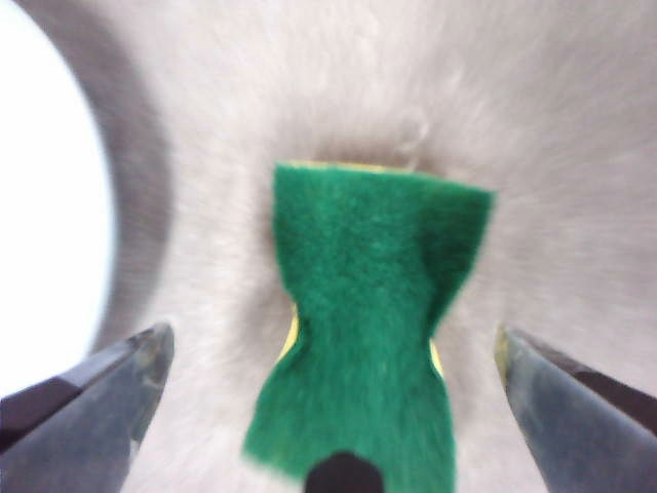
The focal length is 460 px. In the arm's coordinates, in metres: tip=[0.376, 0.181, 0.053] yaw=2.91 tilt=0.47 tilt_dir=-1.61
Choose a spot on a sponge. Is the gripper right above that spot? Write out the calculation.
Sponge: at (377, 245)
Where the gripper would land: (337, 332)
Offset right in the image ≈ 0.011 m
Offset up in the image ≈ 0.026 m
Image right, in the arm's axes = (cos(yaw), sin(yaw)) = (cos(2.91), sin(2.91)) = (-0.973, 0.230)
Image up, in the arm's axes = (-sin(yaw), cos(yaw)) = (-0.230, -0.973)
Move = offset right × image right + offset up × image up = 0.011 × (-0.973, 0.230) + 0.026 × (-0.230, -0.973) = (-0.017, -0.023) m
Goal = tip + move = (0.376, 0.181) + (-0.017, -0.023) = (0.359, 0.158) m
Distance to move = √((-0.017)² + (-0.023)²) = 0.029 m
Lined up (within 0.02 m)? 0.029 ≥ 0.02, so no
